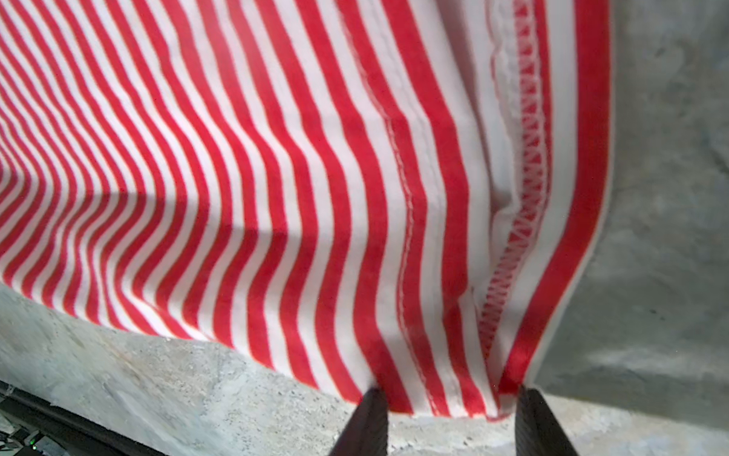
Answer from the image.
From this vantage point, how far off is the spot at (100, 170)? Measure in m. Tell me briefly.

About 0.149 m from the camera.

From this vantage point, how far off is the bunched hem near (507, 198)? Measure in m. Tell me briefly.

About 0.072 m from the camera.

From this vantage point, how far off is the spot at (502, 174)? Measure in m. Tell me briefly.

About 0.071 m from the camera.

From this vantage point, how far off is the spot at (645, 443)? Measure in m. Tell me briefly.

About 0.089 m from the camera.

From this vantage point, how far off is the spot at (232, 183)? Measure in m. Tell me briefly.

About 0.116 m from the camera.

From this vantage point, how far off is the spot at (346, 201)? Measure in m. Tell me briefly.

About 0.097 m from the camera.

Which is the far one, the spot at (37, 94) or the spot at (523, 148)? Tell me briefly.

That would be the spot at (37, 94).

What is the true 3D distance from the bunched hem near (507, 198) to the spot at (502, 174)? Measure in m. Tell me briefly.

They're about 0.005 m apart.

